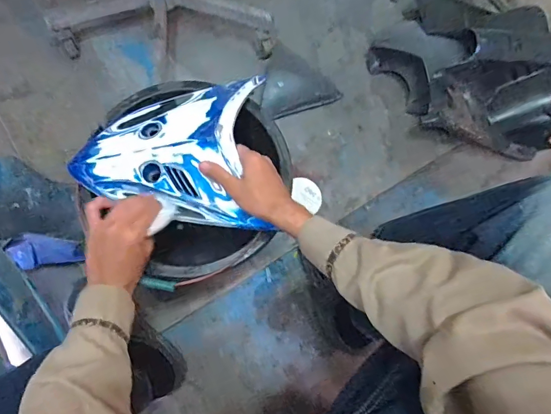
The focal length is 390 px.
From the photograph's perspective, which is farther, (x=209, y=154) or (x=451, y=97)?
(x=451, y=97)

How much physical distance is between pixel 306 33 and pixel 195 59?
29.5cm

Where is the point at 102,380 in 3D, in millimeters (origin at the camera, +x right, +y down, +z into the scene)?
(-183, 182, 380)

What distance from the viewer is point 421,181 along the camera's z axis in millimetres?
946

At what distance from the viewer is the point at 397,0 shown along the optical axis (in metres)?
1.08

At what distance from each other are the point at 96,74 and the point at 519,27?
3.195ft

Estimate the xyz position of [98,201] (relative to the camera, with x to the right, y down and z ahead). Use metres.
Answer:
(-0.243, -0.007, 0.503)

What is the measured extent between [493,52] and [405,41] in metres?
0.19

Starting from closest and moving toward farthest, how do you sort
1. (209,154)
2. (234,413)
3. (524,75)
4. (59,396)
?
(59,396)
(209,154)
(234,413)
(524,75)

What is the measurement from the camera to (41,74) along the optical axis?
2.996ft

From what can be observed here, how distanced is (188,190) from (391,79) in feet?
2.13

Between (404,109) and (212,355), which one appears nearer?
(212,355)

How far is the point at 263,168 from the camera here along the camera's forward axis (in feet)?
1.73

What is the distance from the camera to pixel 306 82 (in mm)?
909

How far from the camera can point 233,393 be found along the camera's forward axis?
30.17 inches

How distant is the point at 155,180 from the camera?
1.832 ft

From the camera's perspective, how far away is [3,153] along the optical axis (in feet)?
2.75

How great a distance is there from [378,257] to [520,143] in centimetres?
74.6

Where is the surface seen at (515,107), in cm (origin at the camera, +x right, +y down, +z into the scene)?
(53.5, -22.1, 94.4)

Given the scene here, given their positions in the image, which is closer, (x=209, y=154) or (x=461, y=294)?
(x=461, y=294)

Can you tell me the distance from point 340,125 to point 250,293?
44.3 cm

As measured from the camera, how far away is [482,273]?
1.297 ft

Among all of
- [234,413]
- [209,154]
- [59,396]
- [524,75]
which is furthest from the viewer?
[524,75]
